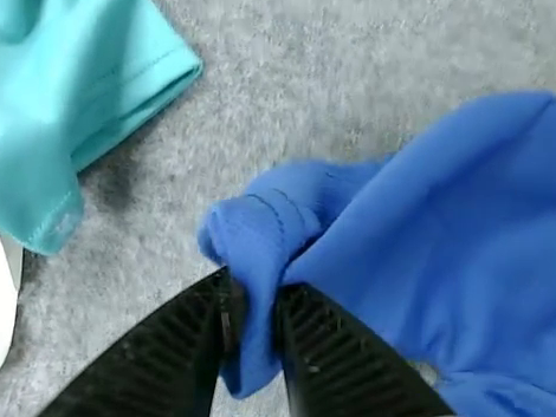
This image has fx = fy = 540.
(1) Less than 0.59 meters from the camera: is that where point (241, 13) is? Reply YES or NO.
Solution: YES
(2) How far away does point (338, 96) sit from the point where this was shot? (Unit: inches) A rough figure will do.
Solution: around 10 inches
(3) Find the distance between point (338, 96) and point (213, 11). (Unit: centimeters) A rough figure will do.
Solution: around 7 centimeters
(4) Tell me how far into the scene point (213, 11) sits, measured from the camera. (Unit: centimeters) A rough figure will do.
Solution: around 26 centimeters
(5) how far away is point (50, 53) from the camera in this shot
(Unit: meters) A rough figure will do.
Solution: around 0.22 meters
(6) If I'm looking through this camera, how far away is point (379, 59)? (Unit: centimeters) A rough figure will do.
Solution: around 26 centimeters
